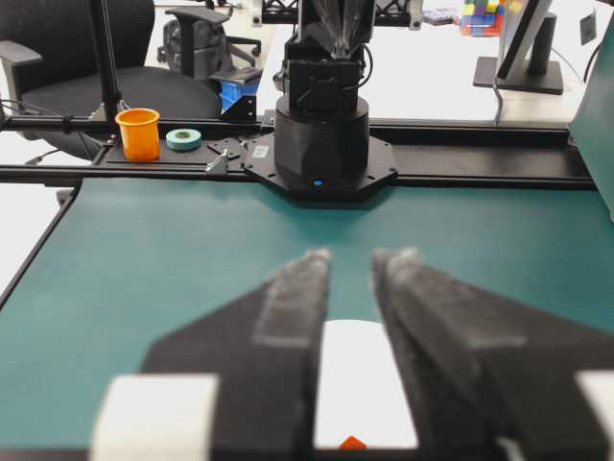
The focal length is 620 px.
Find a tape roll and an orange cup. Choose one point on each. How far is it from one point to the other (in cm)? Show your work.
Tape roll: at (182, 139), depth ≈ 83.6 cm
Orange cup: at (138, 133), depth ≈ 78.4 cm
Difference in the image plane ≈ 4.5 cm
Depth difference = 83.6 − 78.4 = 5.2 cm
Straight-line distance = √(difference in the image plane² + depth difference²) = √(4.5² + 5.2²) = 6.9 cm
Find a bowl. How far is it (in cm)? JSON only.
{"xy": [364, 383], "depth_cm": 49.3}
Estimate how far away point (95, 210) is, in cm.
72.7
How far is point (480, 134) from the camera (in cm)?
89.7
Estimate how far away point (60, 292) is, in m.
0.601
